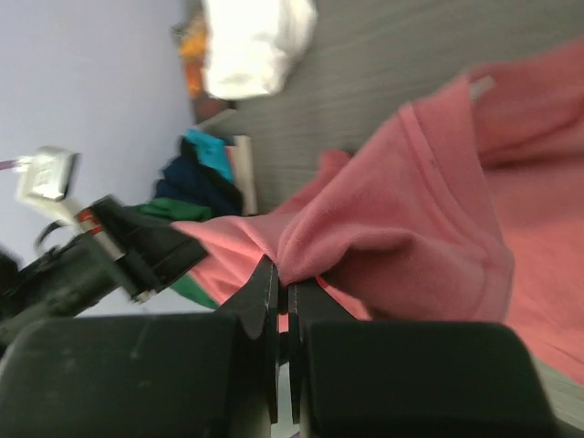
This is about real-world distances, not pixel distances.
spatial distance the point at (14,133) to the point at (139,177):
21cm
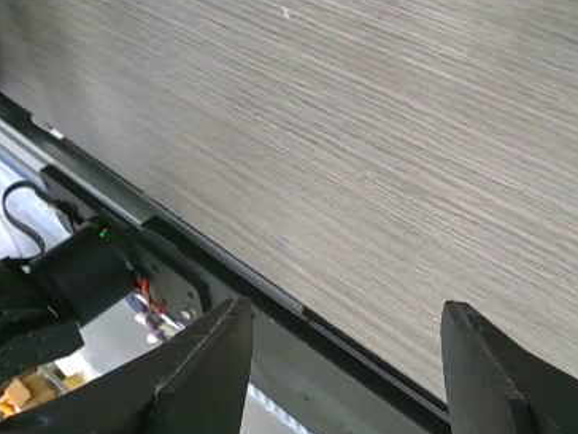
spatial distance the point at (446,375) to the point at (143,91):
27cm
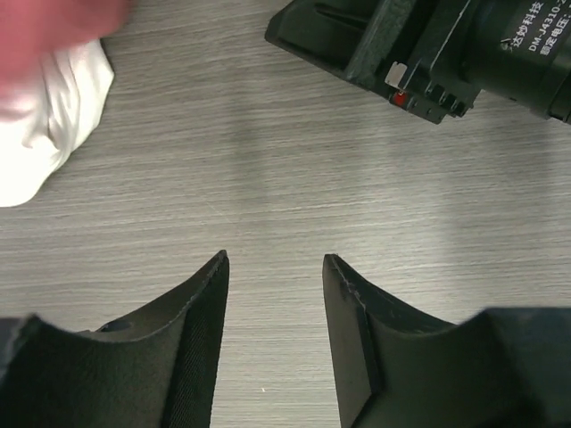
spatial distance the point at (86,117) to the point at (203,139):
9cm
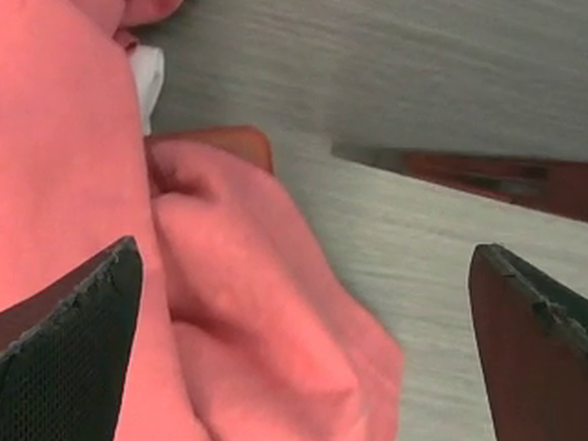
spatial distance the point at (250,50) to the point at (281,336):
14cm
